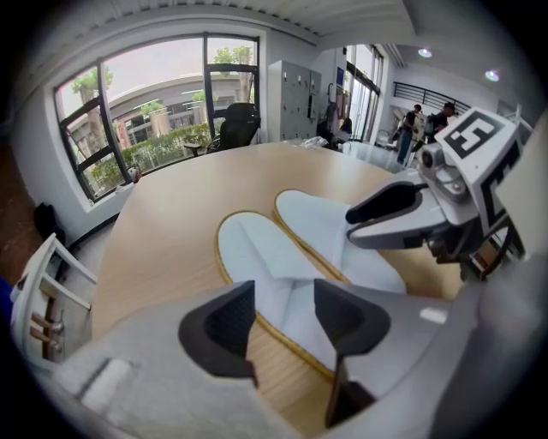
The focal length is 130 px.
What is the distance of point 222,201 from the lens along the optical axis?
26.3 cm

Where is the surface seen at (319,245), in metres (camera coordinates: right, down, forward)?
(0.052, 0.037, 0.158)

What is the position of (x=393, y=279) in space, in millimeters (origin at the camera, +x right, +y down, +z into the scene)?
(139, 77, 117)

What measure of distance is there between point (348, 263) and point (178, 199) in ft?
1.244

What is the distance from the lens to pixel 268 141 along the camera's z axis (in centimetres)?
214.4

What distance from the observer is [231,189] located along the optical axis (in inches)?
11.98

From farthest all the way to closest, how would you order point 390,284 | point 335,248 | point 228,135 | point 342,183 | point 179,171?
point 228,135 > point 179,171 > point 342,183 > point 335,248 > point 390,284

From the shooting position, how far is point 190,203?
260mm

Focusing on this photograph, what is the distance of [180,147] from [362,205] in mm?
2581

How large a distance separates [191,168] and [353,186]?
58.5cm

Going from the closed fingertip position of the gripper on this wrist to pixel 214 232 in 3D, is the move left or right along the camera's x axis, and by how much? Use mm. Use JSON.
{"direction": "left", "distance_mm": 113}

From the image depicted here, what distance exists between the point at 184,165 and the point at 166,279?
558 mm

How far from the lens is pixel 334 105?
2.141 m

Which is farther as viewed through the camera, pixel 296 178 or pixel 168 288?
pixel 296 178

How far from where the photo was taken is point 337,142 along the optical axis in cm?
292.4

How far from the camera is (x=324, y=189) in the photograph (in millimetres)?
306

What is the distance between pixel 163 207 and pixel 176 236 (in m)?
0.138

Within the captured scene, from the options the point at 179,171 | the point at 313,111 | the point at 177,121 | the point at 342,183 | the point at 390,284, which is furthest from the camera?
the point at 313,111

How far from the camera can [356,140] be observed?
14.167 feet

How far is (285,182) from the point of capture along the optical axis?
33.1cm

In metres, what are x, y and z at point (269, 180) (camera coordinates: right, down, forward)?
(-0.027, -0.097, 0.338)

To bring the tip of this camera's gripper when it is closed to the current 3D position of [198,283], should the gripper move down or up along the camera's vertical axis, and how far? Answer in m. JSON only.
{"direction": "down", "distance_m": 0.028}

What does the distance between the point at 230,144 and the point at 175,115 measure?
4.983ft

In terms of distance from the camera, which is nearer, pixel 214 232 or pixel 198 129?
pixel 214 232

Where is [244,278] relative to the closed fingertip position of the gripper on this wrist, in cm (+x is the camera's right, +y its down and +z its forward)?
(-4.5, 1.2, 1.6)

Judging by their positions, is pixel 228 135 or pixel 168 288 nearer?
pixel 168 288

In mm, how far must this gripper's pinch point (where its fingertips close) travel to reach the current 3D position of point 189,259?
143
